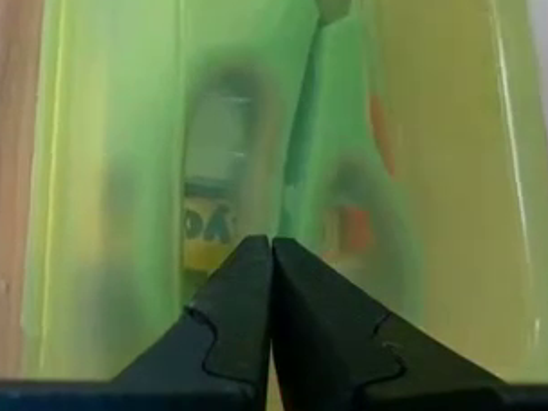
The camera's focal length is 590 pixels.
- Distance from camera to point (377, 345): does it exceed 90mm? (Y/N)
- N
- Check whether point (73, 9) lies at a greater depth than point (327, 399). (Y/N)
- Y
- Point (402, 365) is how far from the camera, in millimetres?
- ~64mm
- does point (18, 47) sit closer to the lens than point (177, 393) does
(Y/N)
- N
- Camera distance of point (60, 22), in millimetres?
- ~157mm
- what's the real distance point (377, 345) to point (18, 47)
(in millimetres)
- ~129mm
